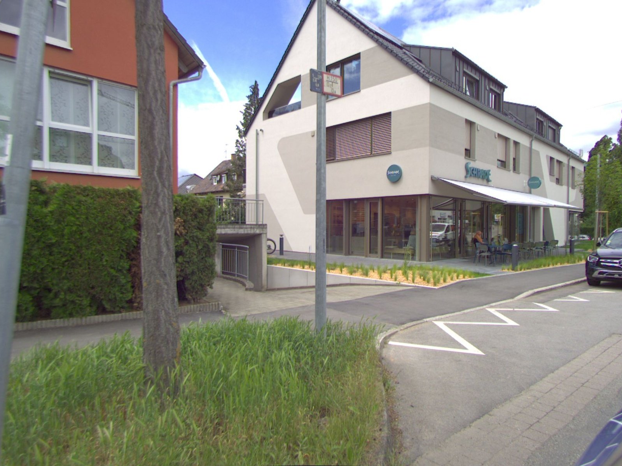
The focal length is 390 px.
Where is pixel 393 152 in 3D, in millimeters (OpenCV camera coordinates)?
(3505, -3273, 16307)

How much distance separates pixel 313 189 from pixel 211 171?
38996mm

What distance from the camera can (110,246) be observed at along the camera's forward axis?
214 inches

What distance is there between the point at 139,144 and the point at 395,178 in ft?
33.1

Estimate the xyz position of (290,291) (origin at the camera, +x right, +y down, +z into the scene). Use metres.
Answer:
(-0.62, 1.68, 11.49)

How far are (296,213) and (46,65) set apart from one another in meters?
19.4

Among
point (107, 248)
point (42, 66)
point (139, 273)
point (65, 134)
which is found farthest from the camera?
point (65, 134)

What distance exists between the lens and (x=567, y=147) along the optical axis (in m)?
28.1

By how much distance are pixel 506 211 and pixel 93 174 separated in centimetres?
2045

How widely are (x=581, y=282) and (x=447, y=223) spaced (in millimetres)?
16721

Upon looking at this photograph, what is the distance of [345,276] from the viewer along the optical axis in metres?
12.3

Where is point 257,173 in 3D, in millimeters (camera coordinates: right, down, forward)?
(-3220, -3468, 23164)

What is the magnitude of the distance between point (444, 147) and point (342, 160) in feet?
15.4

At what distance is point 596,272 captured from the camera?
1051 centimetres

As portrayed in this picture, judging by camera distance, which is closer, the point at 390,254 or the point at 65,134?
the point at 65,134

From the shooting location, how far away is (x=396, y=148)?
16178mm

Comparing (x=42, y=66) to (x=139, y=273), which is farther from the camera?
(x=139, y=273)

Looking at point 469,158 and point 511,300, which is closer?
point 511,300

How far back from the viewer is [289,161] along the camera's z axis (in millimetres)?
21145

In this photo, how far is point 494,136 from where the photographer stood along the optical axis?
19547mm

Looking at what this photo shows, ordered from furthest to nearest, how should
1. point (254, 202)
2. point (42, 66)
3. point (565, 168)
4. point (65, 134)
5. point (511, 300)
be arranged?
point (565, 168)
point (254, 202)
point (65, 134)
point (511, 300)
point (42, 66)

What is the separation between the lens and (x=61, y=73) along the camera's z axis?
1.39 m

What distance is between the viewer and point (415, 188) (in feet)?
51.1
